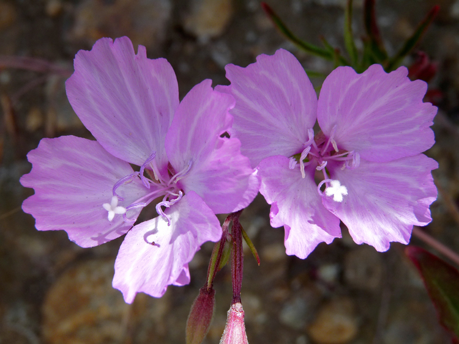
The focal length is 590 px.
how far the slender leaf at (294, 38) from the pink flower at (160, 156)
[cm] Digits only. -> 4.2
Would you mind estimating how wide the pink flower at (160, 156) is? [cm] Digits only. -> 4.0
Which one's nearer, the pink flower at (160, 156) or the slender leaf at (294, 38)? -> pink flower
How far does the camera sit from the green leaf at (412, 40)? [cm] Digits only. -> 11.6
